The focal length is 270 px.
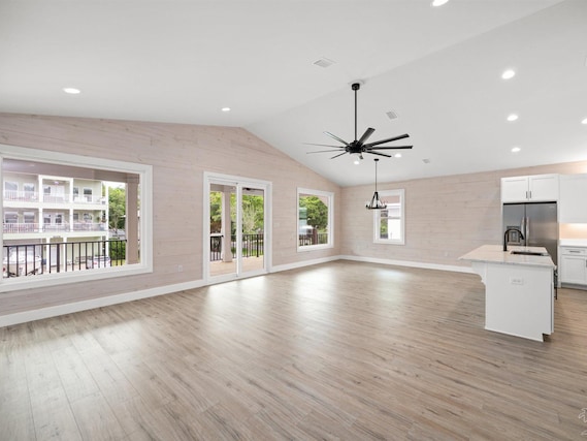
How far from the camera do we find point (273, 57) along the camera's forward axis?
291 centimetres

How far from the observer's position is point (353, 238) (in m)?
9.18

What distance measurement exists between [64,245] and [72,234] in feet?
0.60

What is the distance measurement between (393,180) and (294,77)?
5.47 metres

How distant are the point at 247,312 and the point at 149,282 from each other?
2.11 meters

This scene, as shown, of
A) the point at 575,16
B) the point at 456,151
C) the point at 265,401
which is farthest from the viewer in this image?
the point at 456,151

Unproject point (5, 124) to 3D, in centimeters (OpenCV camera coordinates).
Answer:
(-369, -123, 367)

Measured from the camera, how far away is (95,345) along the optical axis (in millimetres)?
3037

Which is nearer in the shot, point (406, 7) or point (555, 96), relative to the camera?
point (406, 7)

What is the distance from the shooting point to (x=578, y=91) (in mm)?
3578

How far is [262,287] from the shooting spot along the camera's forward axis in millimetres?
5472

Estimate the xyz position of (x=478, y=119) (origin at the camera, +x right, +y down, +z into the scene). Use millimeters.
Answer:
(3237, -1765, 4555)

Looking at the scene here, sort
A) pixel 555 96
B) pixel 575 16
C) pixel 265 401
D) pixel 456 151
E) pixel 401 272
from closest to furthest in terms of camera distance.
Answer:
1. pixel 265 401
2. pixel 575 16
3. pixel 555 96
4. pixel 456 151
5. pixel 401 272

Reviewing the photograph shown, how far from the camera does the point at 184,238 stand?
5401 millimetres

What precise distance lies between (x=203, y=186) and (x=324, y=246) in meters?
4.55

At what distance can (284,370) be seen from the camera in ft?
7.99

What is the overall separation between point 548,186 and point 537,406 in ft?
17.0

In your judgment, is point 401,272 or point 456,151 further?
point 401,272

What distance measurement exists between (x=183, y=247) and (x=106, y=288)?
1357 mm

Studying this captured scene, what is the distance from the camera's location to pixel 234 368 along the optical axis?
250cm

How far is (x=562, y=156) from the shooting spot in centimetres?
525

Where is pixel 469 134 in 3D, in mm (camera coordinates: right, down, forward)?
(3429, -1657, 5058)

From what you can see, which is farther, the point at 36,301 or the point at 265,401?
the point at 36,301
